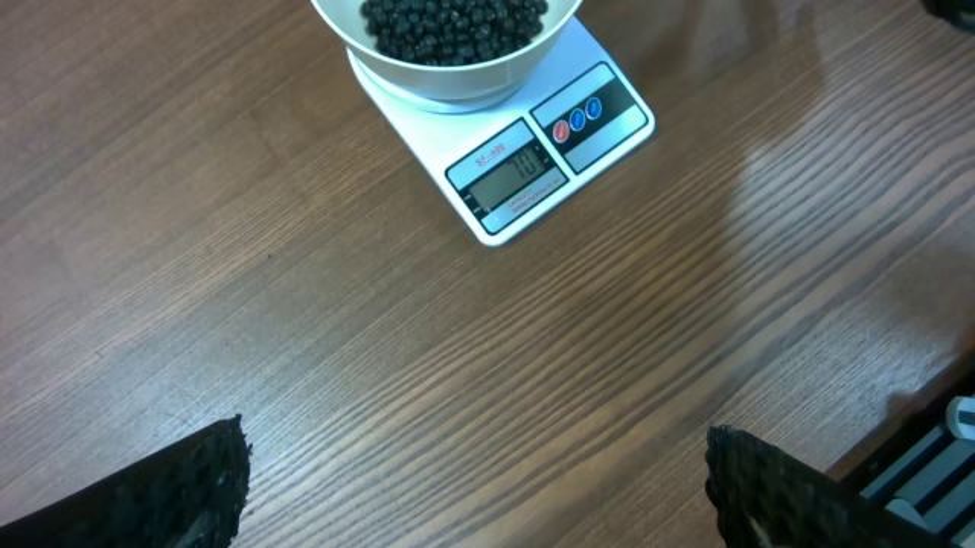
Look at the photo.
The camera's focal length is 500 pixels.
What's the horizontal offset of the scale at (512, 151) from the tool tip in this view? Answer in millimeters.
15 mm to the right

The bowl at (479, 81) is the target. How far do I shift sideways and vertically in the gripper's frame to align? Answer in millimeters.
6 mm to the left, 48 mm up

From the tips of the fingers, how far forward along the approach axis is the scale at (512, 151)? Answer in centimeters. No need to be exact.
about 27 cm

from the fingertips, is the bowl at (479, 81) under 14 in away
yes

